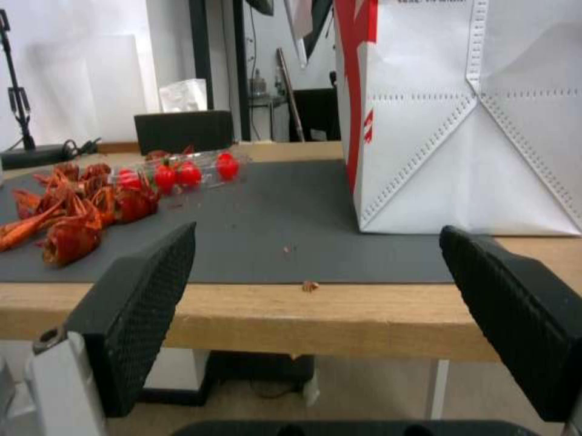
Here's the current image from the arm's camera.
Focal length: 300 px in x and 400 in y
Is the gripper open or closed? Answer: It's open
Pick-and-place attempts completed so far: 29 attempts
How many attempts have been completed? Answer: So far, 29 attempts have been completed.
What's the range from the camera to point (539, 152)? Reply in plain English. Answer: The camera is 9.8 in from point (539, 152).
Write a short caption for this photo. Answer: A robot gripper faces a table holding crayfish, tomatoes in clear packaging and a white bag.
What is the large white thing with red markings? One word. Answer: Bag
